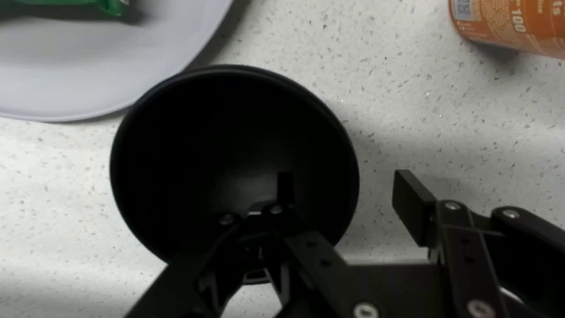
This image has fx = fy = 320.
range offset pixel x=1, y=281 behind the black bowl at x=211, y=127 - 9cm
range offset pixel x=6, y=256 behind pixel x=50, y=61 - 7cm
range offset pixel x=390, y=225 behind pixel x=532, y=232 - 13cm
